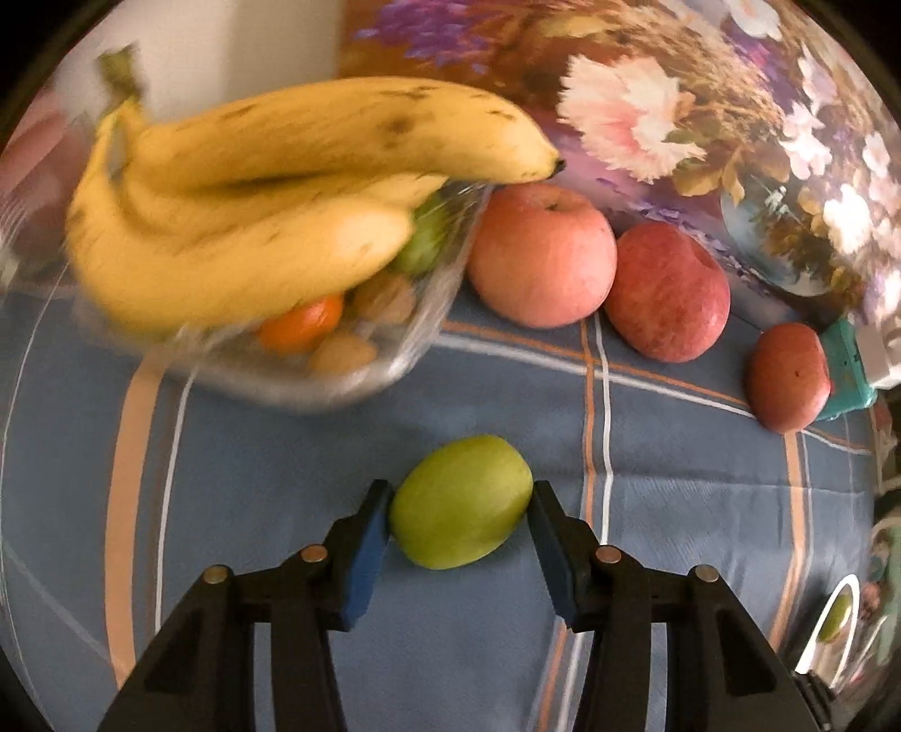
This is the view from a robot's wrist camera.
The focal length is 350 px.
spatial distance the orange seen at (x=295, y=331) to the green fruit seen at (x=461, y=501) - 9.0 cm
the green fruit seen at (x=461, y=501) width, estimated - 4.7 cm
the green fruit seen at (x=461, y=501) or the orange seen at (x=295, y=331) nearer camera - the green fruit
